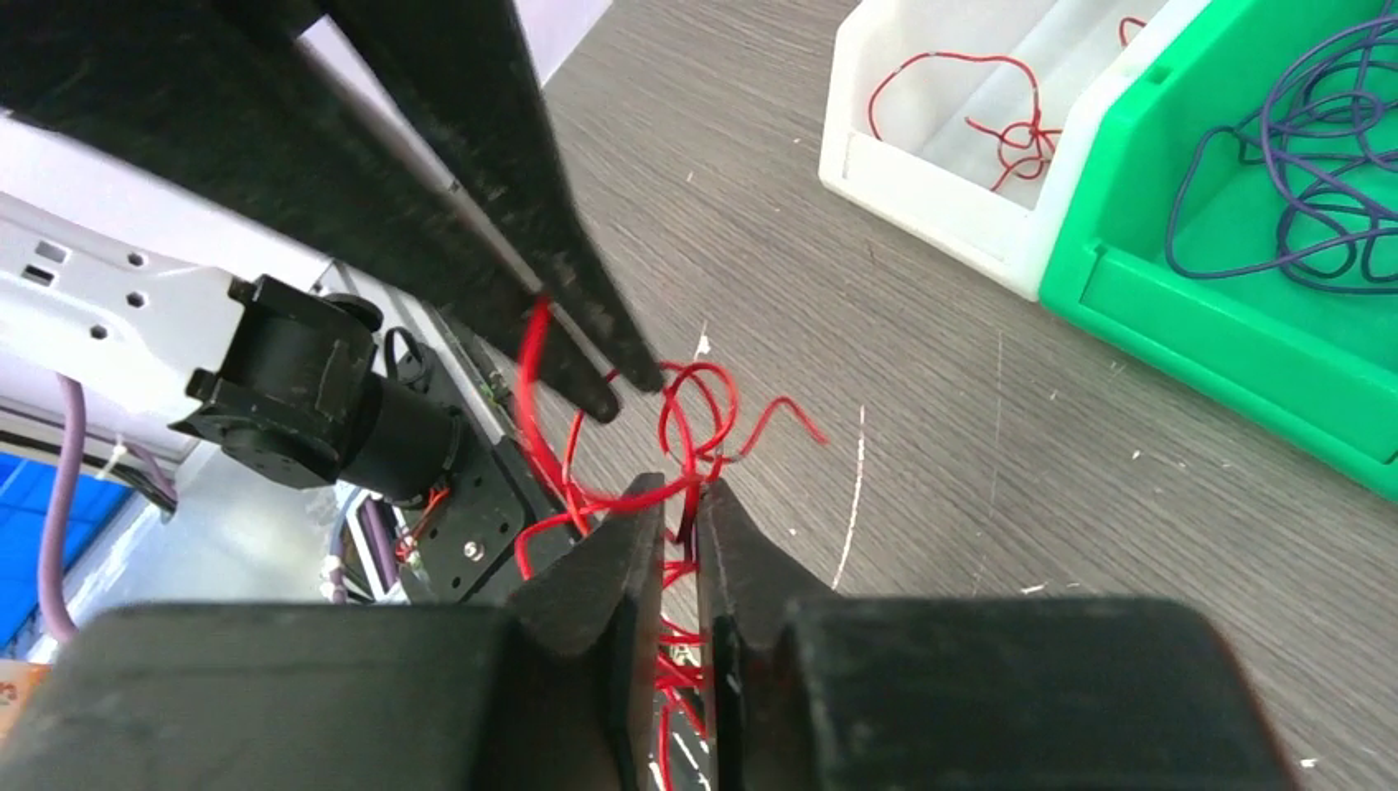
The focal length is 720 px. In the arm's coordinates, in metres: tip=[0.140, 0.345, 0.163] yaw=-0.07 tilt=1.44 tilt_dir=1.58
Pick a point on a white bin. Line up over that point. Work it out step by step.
White bin: at (919, 173)
Where the gripper would land: (903, 633)
Gap right in the picture ≈ 0.049 m
Gap up in the picture ≈ 0.162 m
Picture right, in the arm's axes = (cos(yaw), sin(yaw)) = (cos(-0.07), sin(-0.07)) = (0.998, -0.070)
Picture up, in the arm's axes = (-sin(yaw), cos(yaw)) = (0.070, 0.998)
Move = gap right * picture right + gap up * picture up = 0.049 * (0.998, -0.070) + 0.162 * (0.070, 0.998) = (0.060, 0.158) m
New position = tip + move = (0.140, 0.345) + (0.060, 0.158) = (0.200, 0.503) m
Length of the move = sqrt(0.060^2 + 0.158^2) = 0.169 m
Already lined up (within 0.02 m)? 0.169 >= 0.02, so no
